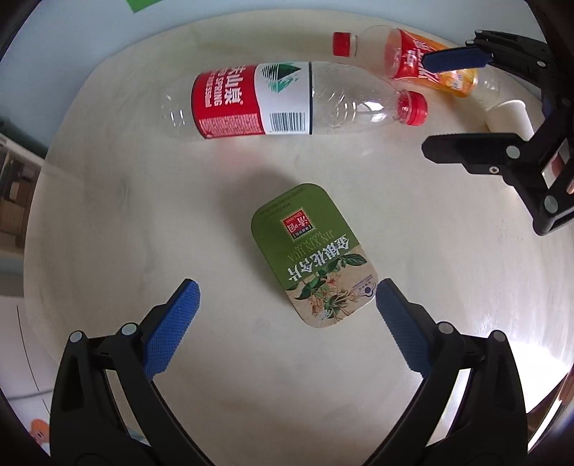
Input: Does a 5 inches opening suffice to grasp the green tin across its width?
[1] No
[2] Yes
Output: 2
Input: Sanity check: how long is the green tin really?
[1] 2 inches
[2] 4 inches
Output: 2
Input: Which is the more faraway one, the green tin or the round cream tabletop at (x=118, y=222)?
[1] the round cream tabletop
[2] the green tin
Output: 1
